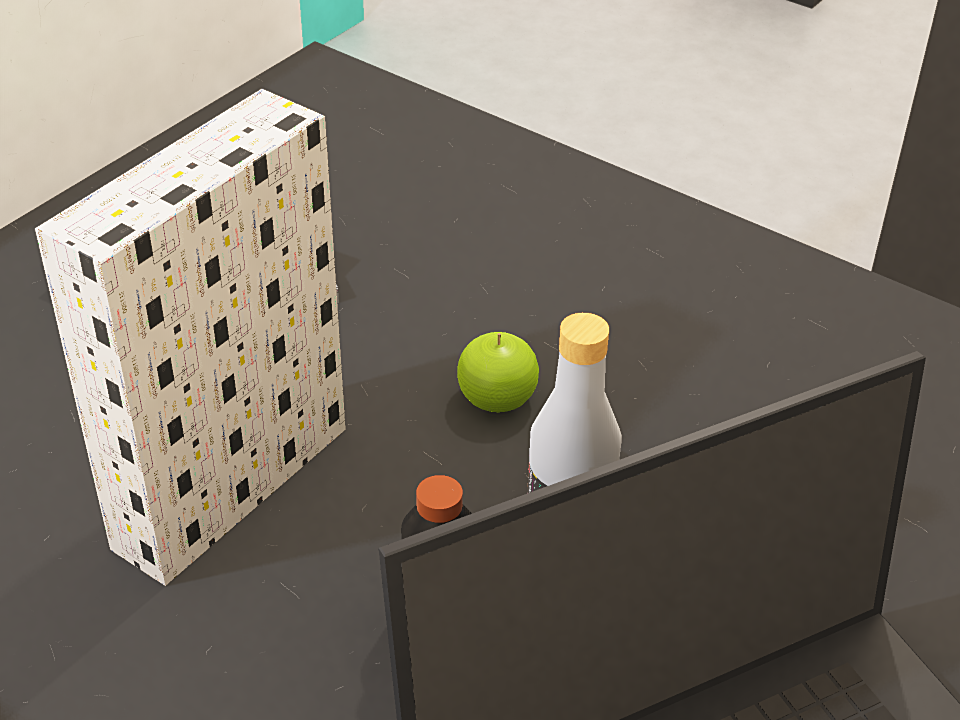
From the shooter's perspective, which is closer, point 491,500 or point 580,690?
point 580,690

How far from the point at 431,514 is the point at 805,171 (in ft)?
7.573

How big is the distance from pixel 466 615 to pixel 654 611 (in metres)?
0.139

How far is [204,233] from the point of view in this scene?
0.911 metres

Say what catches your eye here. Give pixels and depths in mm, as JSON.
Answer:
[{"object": "box", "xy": [202, 327], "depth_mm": 949}]

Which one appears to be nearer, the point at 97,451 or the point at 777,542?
the point at 777,542

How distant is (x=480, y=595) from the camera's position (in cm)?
81.3

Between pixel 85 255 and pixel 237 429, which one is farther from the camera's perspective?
pixel 237 429

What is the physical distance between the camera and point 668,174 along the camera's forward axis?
3.066 m

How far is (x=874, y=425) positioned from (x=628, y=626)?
19.5 centimetres

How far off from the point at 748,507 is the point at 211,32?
2.892 feet

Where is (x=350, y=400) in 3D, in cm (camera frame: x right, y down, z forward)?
(-10.5, 3.3, 118.4)

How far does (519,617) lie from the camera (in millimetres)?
839

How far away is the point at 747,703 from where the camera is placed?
95.8cm

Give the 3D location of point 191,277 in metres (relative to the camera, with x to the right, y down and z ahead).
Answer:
(-0.181, -0.052, 0.919)

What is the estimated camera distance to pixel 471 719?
2.845 ft

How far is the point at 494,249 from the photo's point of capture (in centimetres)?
133.6

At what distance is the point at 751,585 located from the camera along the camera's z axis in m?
0.927
